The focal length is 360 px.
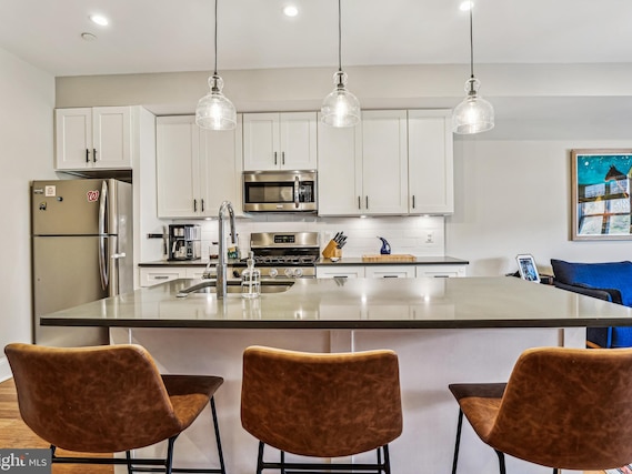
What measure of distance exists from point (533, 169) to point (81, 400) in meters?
4.31

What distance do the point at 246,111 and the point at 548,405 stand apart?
3.40m

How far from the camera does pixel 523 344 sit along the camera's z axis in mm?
1422

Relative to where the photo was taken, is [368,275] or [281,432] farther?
[368,275]

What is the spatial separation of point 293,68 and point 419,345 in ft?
9.14

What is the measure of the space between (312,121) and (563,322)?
2.91 m

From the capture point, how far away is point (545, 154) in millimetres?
3808

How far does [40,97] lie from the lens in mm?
3365

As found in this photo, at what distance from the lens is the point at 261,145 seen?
3.57m

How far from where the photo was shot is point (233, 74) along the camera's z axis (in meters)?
3.34

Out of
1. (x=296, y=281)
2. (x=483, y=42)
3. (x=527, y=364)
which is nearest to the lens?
(x=527, y=364)

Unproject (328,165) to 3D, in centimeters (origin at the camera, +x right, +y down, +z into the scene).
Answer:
(12, -70, 352)

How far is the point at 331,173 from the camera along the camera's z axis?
3.52m

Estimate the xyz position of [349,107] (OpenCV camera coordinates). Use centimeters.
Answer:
(17, -67, 185)

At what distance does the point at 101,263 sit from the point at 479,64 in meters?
3.74

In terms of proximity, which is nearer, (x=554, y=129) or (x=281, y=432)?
(x=281, y=432)

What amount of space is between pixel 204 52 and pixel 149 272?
6.65ft

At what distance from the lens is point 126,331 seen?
150 cm

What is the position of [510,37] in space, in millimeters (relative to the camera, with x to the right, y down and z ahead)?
(1524, -1566, 2736)

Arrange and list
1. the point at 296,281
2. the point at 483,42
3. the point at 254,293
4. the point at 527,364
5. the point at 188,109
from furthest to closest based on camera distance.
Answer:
the point at 188,109 → the point at 483,42 → the point at 296,281 → the point at 254,293 → the point at 527,364

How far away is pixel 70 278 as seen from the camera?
3.15 metres

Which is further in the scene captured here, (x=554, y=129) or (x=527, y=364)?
(x=554, y=129)

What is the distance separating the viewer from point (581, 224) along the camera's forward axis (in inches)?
148
